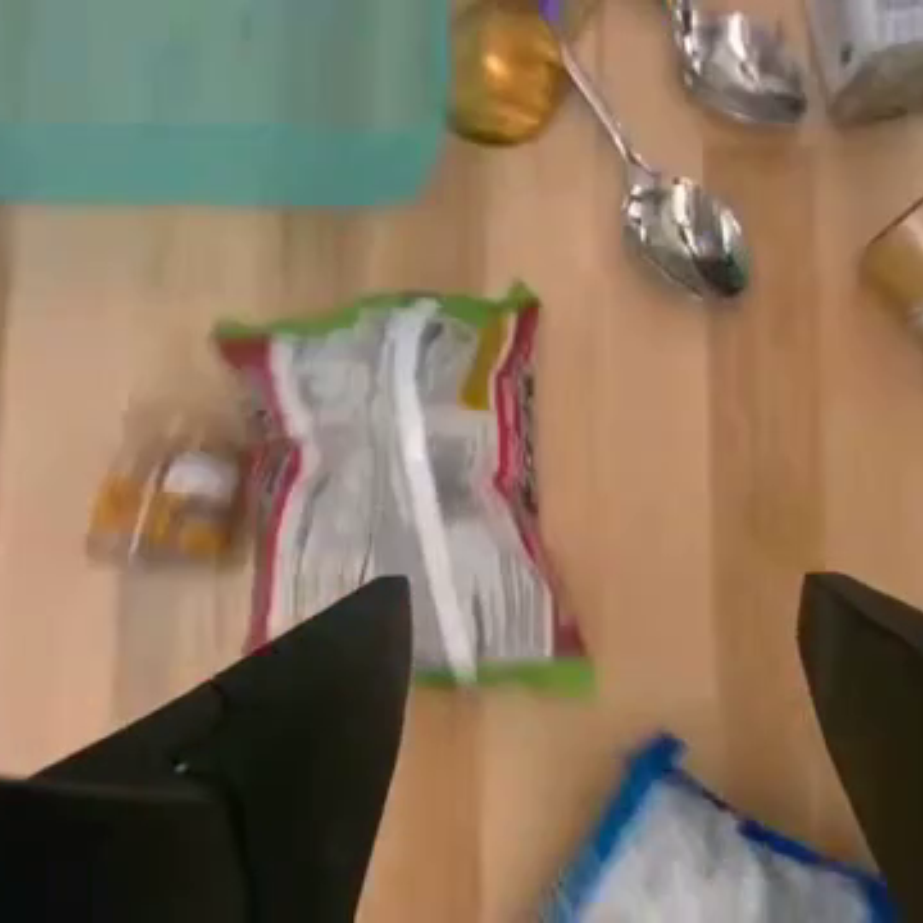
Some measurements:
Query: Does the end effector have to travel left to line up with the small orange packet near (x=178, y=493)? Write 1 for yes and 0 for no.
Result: 1
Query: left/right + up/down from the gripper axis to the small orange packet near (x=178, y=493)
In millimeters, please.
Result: left by 127 and down by 42
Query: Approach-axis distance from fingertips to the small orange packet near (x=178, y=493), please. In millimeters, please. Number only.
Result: 148
